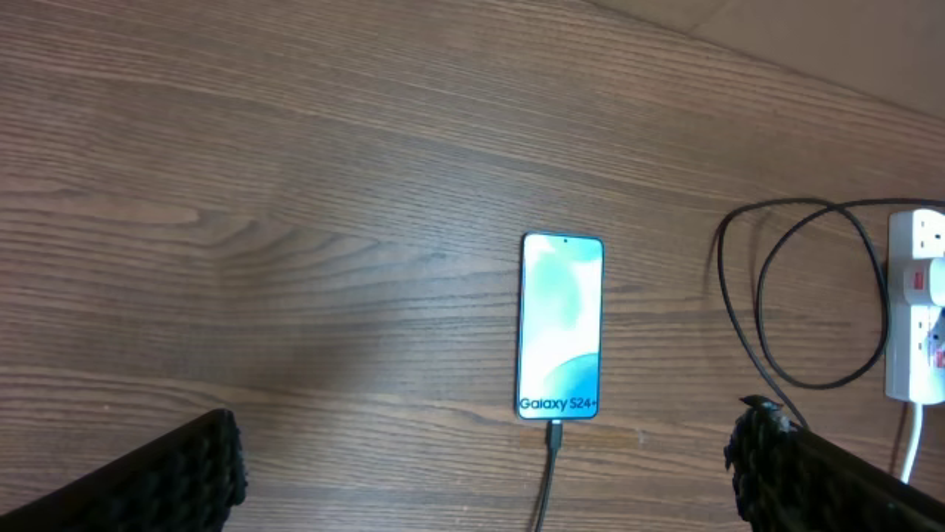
The maximum extent of the phone is roughly 15.6 centimetres.
The distance from the camera to the phone is 41.5 centimetres.
